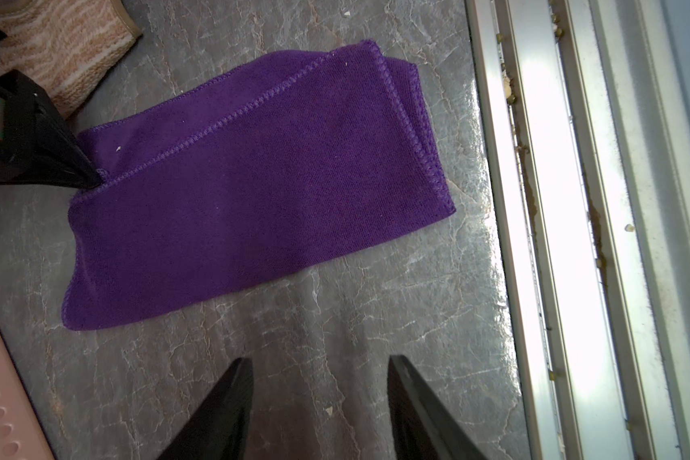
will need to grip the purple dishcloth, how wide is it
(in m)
0.157
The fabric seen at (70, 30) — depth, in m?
0.245
